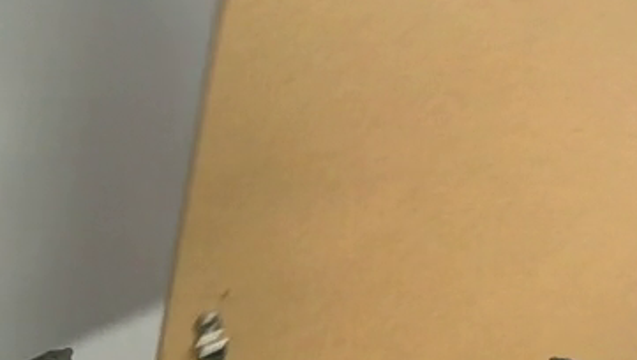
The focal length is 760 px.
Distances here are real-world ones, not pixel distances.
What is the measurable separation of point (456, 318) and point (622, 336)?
0.162m

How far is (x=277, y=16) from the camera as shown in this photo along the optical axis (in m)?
0.176

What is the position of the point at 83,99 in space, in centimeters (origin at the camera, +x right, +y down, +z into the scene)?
(-10.8, -3.7, 36.1)

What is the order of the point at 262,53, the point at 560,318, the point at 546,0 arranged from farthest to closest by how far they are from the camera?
the point at 560,318 → the point at 546,0 → the point at 262,53

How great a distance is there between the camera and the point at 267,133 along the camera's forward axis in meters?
0.189

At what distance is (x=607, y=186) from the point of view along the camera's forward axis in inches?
12.12

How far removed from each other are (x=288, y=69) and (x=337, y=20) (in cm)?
1.7

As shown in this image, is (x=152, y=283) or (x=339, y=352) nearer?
(x=339, y=352)

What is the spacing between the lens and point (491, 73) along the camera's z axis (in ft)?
0.757

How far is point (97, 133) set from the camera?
1.206 ft

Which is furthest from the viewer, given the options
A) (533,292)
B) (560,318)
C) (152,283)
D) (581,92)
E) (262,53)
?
(152,283)

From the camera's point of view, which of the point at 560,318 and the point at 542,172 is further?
the point at 560,318

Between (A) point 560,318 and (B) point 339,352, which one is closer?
(B) point 339,352

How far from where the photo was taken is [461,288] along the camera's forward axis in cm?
27.5

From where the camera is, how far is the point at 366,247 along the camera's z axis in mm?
231

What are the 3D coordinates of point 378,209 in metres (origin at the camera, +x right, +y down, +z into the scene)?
(0.018, 0.009, 0.226)

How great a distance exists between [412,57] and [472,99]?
32 millimetres

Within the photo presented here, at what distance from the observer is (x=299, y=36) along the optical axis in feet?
0.598

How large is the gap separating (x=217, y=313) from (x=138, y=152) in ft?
0.653

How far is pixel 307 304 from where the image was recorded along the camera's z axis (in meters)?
0.227

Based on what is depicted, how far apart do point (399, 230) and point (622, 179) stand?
5.07 inches

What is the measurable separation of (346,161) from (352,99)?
1.8 cm

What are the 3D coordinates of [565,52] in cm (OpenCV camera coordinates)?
(8.1, -4.2, 24.9)
